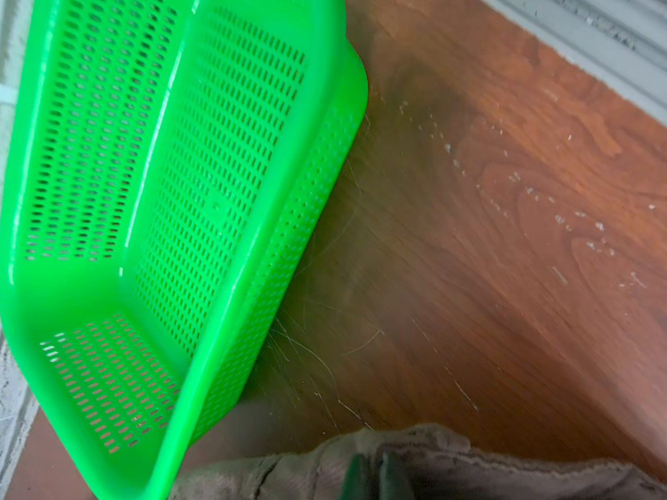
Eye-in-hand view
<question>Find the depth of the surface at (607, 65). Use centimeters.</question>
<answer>18.4 centimeters</answer>
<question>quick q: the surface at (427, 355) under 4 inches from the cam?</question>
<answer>No</answer>
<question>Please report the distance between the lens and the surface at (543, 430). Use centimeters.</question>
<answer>20.9 centimeters</answer>
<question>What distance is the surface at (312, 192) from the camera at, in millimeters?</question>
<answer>245 millimeters</answer>
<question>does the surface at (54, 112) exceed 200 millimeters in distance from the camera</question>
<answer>Yes</answer>
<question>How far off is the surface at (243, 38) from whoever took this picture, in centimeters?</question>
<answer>31.9 centimeters</answer>
